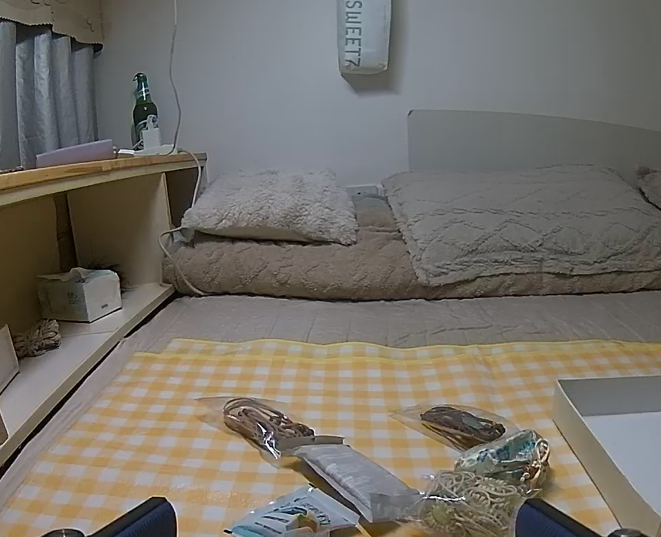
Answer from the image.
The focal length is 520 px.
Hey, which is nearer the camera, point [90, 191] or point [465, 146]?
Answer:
Point [90, 191].
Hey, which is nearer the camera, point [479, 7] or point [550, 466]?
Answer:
Point [550, 466].
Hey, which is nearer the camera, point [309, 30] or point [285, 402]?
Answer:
Point [285, 402].
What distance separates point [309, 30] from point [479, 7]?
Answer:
Roughly 48.0 centimetres.
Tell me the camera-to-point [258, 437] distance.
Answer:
Roughly 52.0 centimetres.
